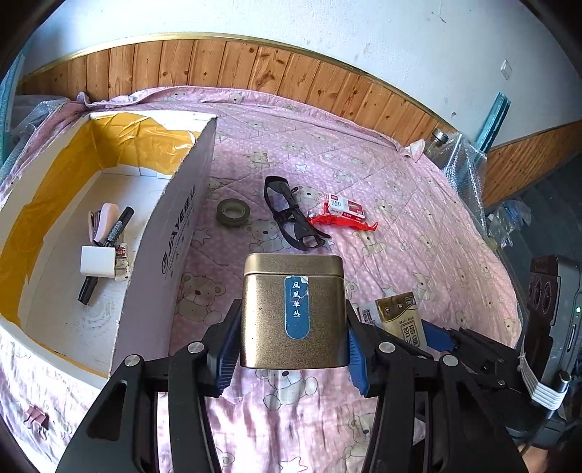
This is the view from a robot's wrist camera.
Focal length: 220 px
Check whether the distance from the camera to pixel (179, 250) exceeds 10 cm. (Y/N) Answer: Y
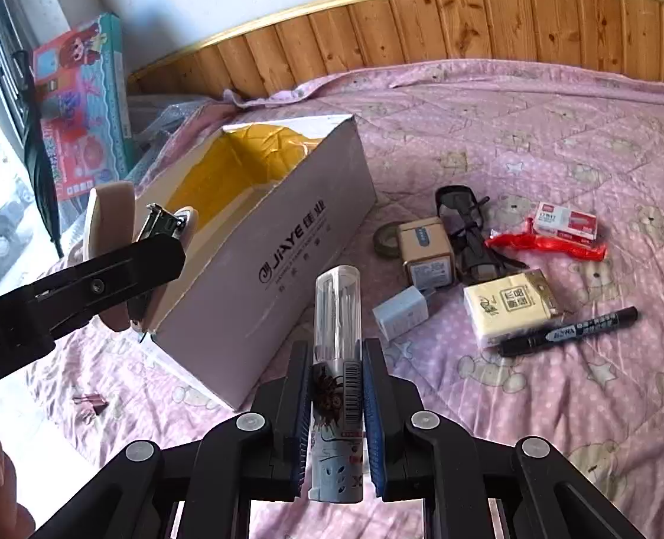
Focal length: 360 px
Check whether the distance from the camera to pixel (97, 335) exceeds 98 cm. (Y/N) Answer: N
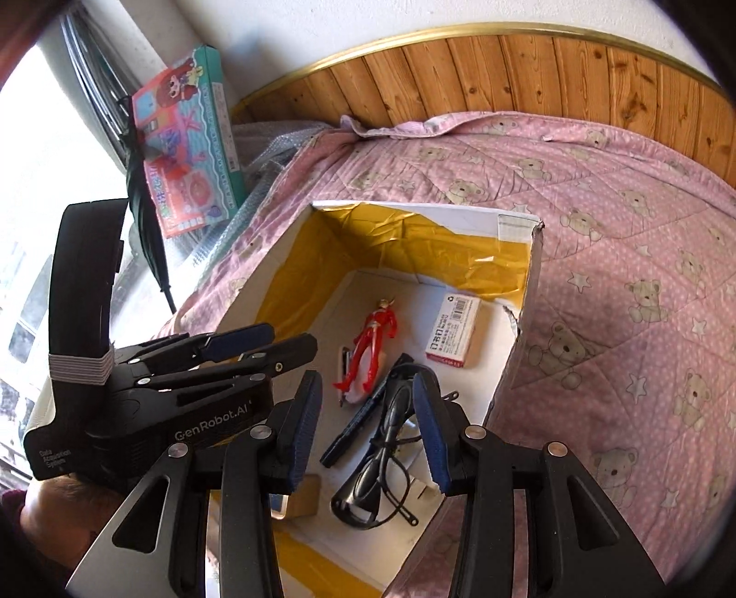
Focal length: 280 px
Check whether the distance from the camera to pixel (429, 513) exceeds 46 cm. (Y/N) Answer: N
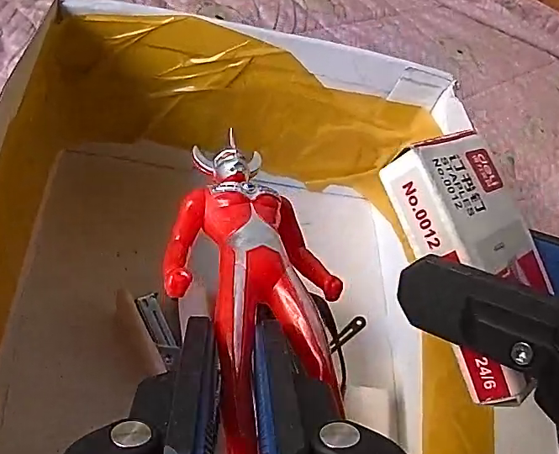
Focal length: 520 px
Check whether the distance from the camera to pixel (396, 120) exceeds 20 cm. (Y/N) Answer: Y
